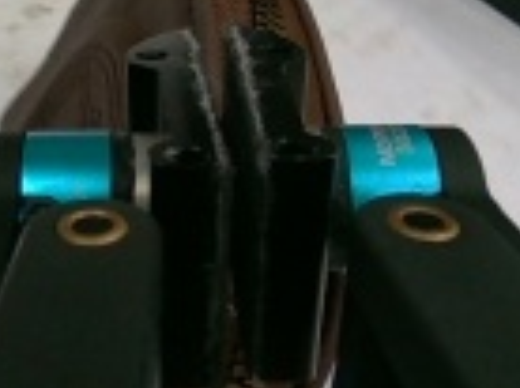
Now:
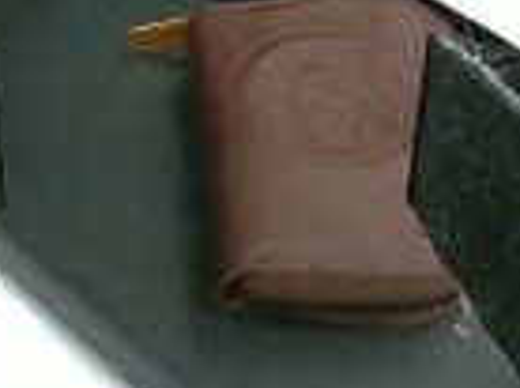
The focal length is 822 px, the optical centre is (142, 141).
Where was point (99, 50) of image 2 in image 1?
out of view
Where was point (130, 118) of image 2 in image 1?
out of view
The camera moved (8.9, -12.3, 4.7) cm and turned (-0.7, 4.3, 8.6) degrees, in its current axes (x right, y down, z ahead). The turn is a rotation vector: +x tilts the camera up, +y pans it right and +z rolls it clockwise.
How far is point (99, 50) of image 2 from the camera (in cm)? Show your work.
Same point in image 1: out of view, so can't triangulate
Depth by eye ≈ 29.2 cm
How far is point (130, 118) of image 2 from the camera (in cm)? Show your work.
Same point in image 1: out of view, so can't triangulate
Depth by eye ≈ 27.3 cm
